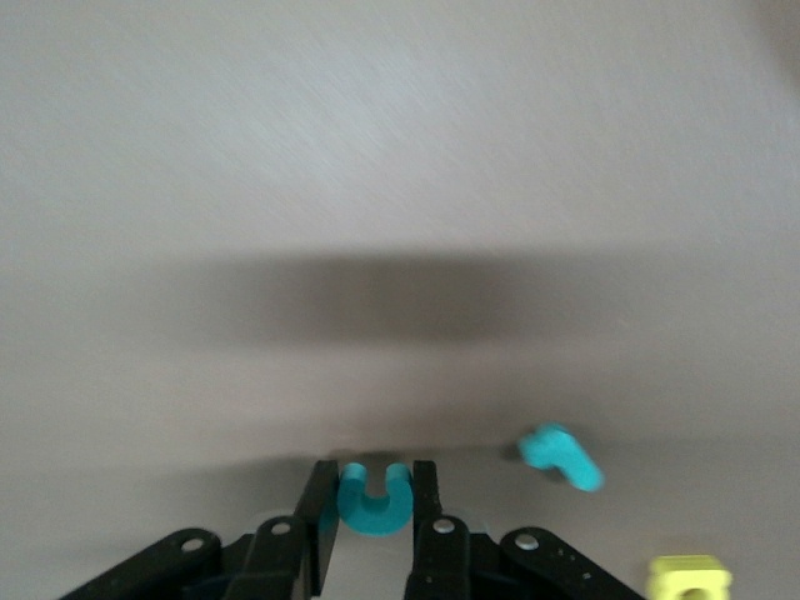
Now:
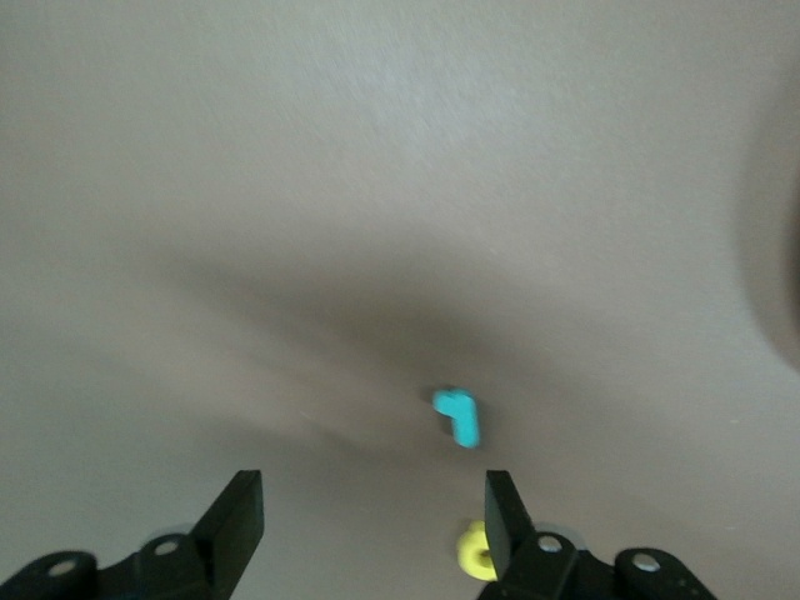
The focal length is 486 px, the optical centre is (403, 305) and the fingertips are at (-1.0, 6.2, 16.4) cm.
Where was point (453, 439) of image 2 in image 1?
[571, 486]
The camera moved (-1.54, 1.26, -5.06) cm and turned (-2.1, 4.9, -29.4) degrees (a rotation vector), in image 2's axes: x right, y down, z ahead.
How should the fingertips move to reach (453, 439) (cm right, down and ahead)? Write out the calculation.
Same point in image 1: (571, 486)
Lens distortion: small
Corrected for the turn = (571, 486) rotated by (2.1, -4.9, 29.4) degrees = (424, 511)
Parallax in y = 511 − 439 = 72 px
Pixels from centre = 511 − 305 = 206 px
Depth = (focal length × move down − pixels from centre × move ahead) ÷ parallax = (486 × 1.26 − 206 × (-5.06)) ÷ 72 = (612.36 − (-1042.36)) ÷ 72 = 1654.72 ÷ 72 = 23.0 cm
Right of the camera = (x − centre x) × depth ÷ focal length = (453 − 403) × 23.0 ÷ 486 = 2.4 cm
Down from the camera = (y − centre y) × depth ÷ focal length = (439 − 305) × 23.0 ÷ 486 = 6.3 cm
From the fingertips = (right, down, depth) − fingertips = (2.4, 6.3, 23.0) − (-1.0, 6.2, 16.4) = (3.4, 0.1, 6.6) cm
Between the fingers? no
